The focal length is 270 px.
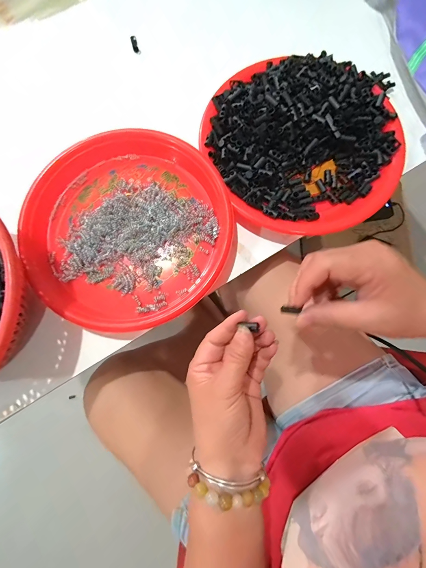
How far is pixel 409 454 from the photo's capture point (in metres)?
0.198

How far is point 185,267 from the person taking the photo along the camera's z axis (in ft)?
1.094

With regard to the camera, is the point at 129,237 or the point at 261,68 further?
the point at 261,68

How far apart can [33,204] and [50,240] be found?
0.048m

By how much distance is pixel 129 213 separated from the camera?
13.40 inches

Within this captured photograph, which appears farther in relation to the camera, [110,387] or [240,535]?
[110,387]

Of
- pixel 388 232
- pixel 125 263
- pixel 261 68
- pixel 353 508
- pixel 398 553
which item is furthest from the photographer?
pixel 388 232

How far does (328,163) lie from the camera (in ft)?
1.192

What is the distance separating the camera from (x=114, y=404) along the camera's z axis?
358 mm

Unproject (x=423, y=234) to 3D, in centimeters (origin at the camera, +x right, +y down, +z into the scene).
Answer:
(67.7, -16.0, 85.3)

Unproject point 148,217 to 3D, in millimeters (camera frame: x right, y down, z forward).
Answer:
(-82, -84, 337)

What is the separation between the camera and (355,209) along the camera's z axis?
341 millimetres

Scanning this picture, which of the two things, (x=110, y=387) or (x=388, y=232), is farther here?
(x=388, y=232)

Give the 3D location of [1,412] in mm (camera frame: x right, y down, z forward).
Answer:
(-243, 147, 305)

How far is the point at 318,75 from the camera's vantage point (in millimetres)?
335

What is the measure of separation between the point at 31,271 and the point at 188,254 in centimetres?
18.5

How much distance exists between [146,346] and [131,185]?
275 millimetres

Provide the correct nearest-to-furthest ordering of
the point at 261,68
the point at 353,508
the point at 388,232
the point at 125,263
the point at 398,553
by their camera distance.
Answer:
1. the point at 398,553
2. the point at 353,508
3. the point at 125,263
4. the point at 261,68
5. the point at 388,232

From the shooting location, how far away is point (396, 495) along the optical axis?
18.2 cm

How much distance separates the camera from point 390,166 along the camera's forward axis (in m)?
0.341

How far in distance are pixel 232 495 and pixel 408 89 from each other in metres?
0.543

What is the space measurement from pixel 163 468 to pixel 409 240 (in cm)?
90.1

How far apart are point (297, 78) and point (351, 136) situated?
102 millimetres
